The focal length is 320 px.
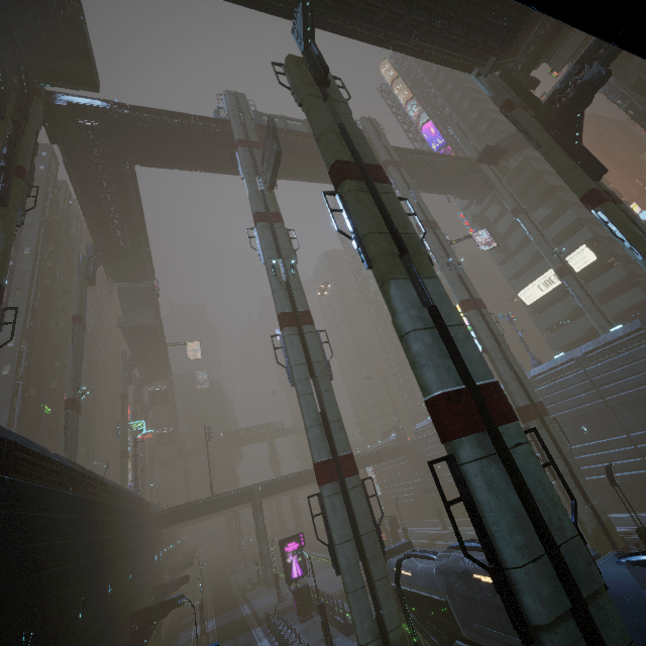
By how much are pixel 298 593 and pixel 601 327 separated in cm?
3663

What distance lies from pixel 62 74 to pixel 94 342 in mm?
46457

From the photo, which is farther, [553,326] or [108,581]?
[553,326]

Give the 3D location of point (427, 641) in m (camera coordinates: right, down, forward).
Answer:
(5.16, 15.72, 15.95)

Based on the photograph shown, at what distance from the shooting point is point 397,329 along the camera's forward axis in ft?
30.2

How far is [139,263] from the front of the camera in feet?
141

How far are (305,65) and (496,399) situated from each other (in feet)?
54.8

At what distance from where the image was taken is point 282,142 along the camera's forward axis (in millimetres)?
33844

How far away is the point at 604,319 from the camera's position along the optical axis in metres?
31.4

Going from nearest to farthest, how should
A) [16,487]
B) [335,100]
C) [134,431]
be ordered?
[16,487]
[335,100]
[134,431]

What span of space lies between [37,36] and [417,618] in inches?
1702

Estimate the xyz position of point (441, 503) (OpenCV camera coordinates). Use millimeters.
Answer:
(18302, 27803, 49844)

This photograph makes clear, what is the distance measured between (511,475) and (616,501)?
33.2 metres

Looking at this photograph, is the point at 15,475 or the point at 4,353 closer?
the point at 15,475

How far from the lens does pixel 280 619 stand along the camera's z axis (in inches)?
1043

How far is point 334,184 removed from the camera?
11883 mm

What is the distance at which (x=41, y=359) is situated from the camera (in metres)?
37.6

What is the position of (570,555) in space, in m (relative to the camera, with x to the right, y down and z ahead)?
(5.23, 4.91, 6.82)

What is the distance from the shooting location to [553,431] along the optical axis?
22.2 meters

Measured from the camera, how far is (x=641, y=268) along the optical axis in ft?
123

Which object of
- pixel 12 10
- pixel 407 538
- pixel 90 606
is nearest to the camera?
pixel 90 606

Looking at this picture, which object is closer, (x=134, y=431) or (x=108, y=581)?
(x=108, y=581)

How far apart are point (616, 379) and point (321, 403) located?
27358 millimetres
